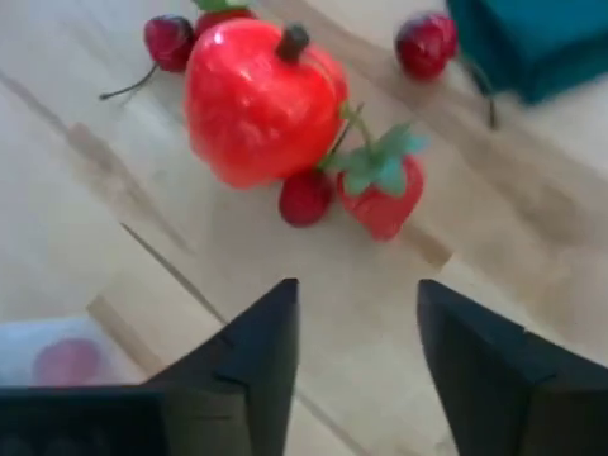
Input: I want to know how far the spot at pixel column 416, row 171 is from the camera. [m] Reply in plain English.
Output: Close to 0.143 m.
Input: What depth would a depth sensor at the camera report for the small strawberry located at column 379, row 190, in m? Reply in plain English.
Output: 0.140 m from the camera.
Input: How far into the scene is the spot at pixel column 9, row 76, counting from the camera, in m? Reply in plain English.
Output: Its depth is about 0.221 m.
